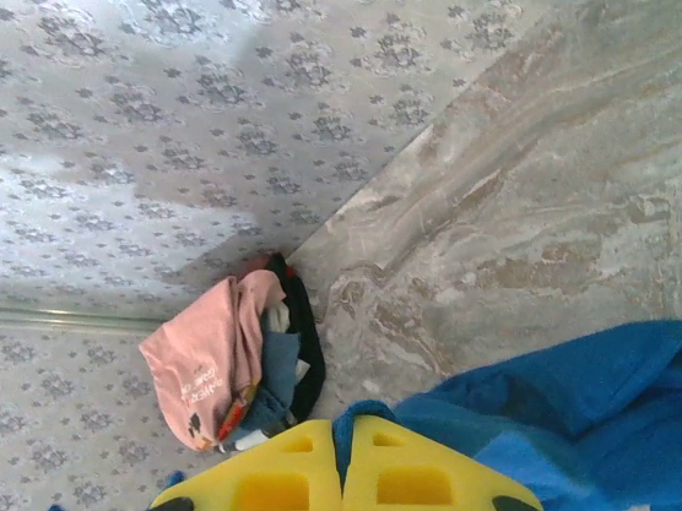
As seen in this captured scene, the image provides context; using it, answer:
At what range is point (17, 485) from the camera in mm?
719

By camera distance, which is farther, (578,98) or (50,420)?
(50,420)

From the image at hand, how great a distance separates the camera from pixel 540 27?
0.440 m

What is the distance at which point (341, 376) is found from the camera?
61.6 centimetres

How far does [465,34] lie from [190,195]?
0.371 metres

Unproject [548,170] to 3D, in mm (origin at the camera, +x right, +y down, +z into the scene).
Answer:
(178, -72, 411)

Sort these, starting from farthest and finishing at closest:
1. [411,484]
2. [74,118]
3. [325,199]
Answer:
[325,199] > [74,118] > [411,484]

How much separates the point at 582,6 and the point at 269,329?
0.507 meters

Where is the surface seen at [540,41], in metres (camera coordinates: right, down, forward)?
(0.182, -0.196, 0.438)

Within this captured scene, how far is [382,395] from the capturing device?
54.5cm

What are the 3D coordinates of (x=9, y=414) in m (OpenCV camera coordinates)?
(-0.532, 0.256, 0.751)

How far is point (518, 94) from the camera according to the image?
45.0 centimetres

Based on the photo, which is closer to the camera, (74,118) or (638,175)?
(638,175)

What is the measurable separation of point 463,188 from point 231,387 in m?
0.371

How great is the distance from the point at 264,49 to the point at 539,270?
30.9cm

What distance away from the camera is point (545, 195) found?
41.0 cm

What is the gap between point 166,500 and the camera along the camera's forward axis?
63mm

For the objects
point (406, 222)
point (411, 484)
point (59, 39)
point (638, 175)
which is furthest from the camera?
point (406, 222)

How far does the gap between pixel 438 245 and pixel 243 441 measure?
421 mm

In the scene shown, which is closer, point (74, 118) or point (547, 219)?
point (547, 219)

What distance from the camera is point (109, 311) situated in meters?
0.895

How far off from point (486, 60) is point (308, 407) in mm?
476

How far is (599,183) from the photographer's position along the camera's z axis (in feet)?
1.221
